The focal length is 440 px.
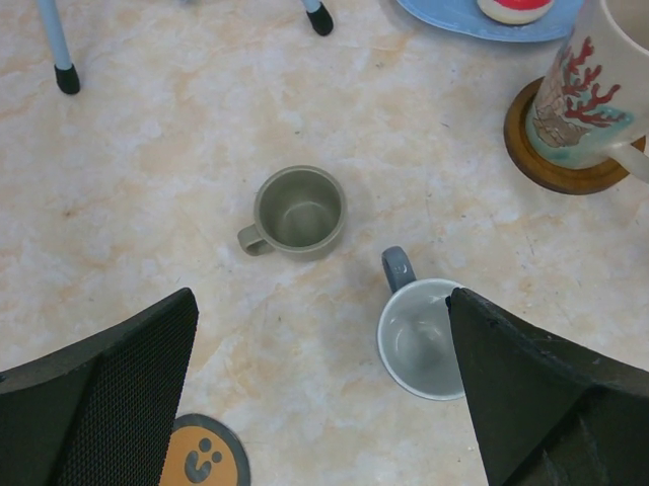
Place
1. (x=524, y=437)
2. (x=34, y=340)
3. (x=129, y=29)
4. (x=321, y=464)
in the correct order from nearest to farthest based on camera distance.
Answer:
(x=524, y=437)
(x=321, y=464)
(x=34, y=340)
(x=129, y=29)

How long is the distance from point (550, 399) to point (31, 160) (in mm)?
459

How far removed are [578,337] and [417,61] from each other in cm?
27.0

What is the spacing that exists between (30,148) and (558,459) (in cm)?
47.1

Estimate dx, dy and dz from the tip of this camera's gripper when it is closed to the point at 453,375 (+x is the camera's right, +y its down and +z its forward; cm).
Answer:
(8.6, 6.8, 13.9)

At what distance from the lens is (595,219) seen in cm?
34.9

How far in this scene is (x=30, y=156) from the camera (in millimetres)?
402

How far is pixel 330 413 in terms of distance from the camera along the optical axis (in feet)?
1.060

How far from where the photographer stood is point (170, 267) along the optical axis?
363 mm

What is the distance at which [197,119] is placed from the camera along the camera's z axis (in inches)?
15.76

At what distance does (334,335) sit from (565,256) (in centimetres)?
19.1

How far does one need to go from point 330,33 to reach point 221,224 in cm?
21.1

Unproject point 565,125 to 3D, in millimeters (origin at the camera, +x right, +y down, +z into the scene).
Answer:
(169, -83, 306)

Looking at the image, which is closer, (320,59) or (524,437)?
(524,437)

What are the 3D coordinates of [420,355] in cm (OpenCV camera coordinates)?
(7.1, 8.4, 32.3)

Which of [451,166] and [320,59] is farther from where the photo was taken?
[320,59]

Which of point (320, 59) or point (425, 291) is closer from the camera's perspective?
point (425, 291)

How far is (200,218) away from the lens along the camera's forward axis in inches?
14.68

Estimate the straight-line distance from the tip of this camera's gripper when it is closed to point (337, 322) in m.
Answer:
0.197

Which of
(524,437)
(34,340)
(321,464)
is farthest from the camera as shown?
(34,340)

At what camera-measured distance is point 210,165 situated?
15.21 inches

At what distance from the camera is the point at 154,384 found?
0.111 metres

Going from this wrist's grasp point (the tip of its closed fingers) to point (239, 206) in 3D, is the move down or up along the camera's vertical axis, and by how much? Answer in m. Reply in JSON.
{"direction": "up", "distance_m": 0.051}

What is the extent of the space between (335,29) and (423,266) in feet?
0.797

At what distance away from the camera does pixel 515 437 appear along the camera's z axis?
0.099 m

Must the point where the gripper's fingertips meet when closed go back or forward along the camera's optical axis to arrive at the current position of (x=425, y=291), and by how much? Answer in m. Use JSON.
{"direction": "forward", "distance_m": 0.118}

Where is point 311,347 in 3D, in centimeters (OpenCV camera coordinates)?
(-1.0, 8.1, 33.7)
